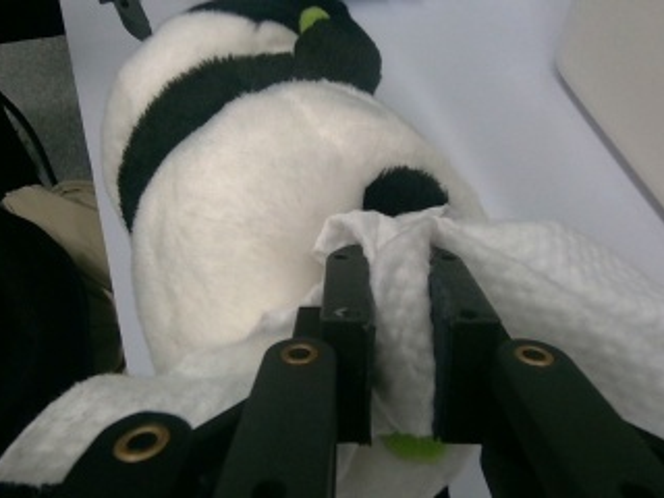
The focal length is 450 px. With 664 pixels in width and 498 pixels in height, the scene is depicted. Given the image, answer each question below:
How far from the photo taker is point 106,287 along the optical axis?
0.411 m

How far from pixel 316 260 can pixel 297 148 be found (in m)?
0.042

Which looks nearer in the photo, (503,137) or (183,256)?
(183,256)

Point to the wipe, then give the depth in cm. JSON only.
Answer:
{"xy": [546, 289], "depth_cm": 9.0}

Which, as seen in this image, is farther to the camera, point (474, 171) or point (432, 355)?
point (474, 171)

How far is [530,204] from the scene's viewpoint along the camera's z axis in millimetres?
274

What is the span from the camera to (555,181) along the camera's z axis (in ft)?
0.921

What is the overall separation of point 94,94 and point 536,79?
1.103 feet

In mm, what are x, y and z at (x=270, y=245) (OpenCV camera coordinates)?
(-16, -1, 119)

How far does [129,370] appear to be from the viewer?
9.43 inches

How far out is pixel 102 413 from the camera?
7.3cm

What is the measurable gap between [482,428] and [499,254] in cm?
3.7

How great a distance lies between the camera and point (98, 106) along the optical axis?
34.6 centimetres

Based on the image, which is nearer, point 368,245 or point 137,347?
point 368,245

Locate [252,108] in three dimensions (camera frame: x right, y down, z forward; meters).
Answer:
(-0.026, -0.046, 0.148)

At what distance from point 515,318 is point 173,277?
0.090 metres

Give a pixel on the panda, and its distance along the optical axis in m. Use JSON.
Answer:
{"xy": [247, 196], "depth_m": 0.133}

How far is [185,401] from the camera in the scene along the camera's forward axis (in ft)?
0.252

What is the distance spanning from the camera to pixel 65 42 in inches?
60.08
